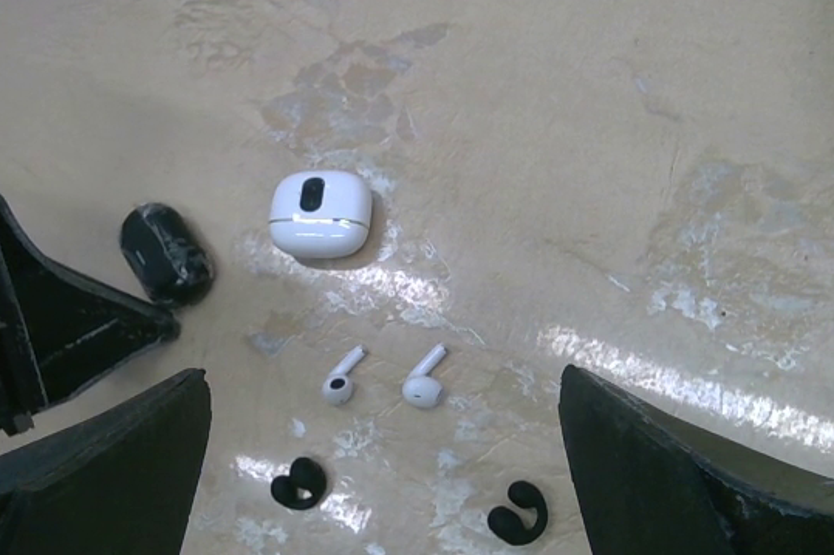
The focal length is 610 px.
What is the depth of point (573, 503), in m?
0.260
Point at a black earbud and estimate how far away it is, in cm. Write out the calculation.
Position in the image: (308, 476)
Opposite edges: (281, 503), (321, 469)
Span in the image = sqrt((321 - 281)^2 + (503 - 469)^2) = 52 px
Physical span: about 2.6 cm
Depth = focal length * physical span / span in the image = 610 * 2.6 / 52 = 30.5 cm
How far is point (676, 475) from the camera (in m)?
0.088
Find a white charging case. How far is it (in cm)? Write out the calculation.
Position in the image: (322, 209)
Opposite edges: (271, 214), (370, 214)
Span in the image = 370 - 271 = 99 px
Physical span: about 5.1 cm
Depth = focal length * physical span / span in the image = 610 * 5.1 / 99 = 31.4 cm
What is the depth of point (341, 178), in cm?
30.4
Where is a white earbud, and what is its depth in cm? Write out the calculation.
Position in the image: (423, 391)
Opposite edges: (421, 407), (425, 356)
Span in the image = sqrt((425 - 421)^2 + (407 - 356)^2) = 51 px
Physical span: about 2.4 cm
Depth = focal length * physical span / span in the image = 610 * 2.4 / 51 = 28.7 cm
